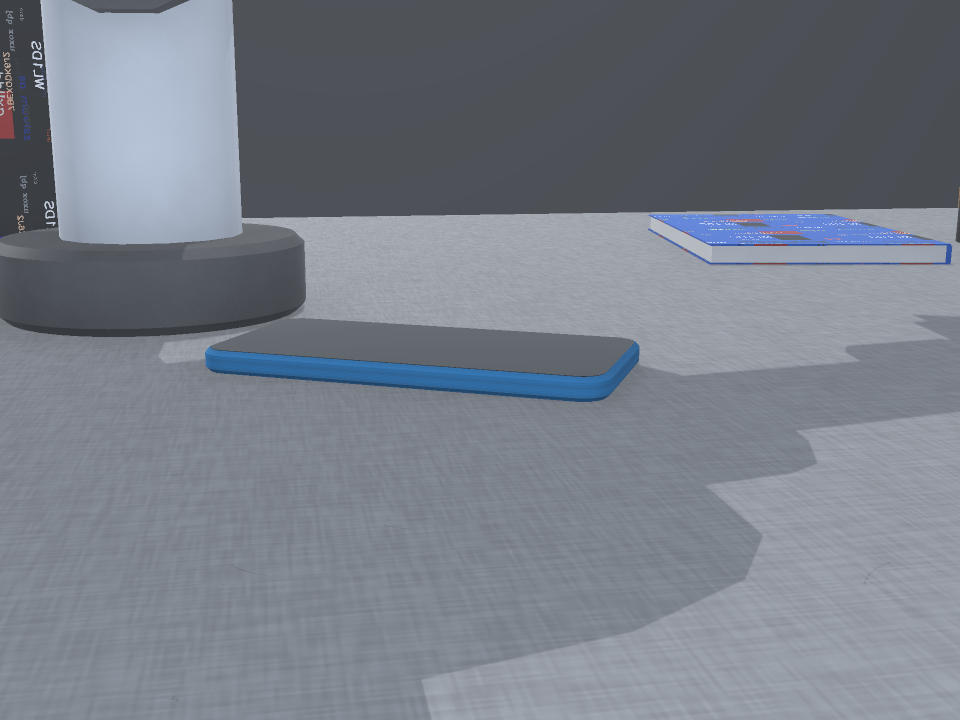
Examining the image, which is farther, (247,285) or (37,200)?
(37,200)

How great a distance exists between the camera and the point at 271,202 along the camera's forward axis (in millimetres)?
1148

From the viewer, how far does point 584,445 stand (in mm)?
300

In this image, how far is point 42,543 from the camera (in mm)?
230

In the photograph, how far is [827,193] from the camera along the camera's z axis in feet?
4.14

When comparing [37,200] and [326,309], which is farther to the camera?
[37,200]

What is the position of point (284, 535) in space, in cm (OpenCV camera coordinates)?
(-4.2, 3.7, 23.5)

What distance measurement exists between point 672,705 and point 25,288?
36.4cm

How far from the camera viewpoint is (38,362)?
401 millimetres

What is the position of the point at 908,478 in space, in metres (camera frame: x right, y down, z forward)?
(0.106, 0.029, 0.273)

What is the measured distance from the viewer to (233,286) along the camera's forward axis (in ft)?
1.51

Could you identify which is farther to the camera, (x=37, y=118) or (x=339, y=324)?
(x=37, y=118)

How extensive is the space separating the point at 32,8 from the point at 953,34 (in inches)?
40.24

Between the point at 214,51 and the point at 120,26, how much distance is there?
0.04m

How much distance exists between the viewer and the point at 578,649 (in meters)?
0.18

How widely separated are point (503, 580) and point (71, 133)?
1.095ft

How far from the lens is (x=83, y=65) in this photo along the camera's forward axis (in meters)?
0.45
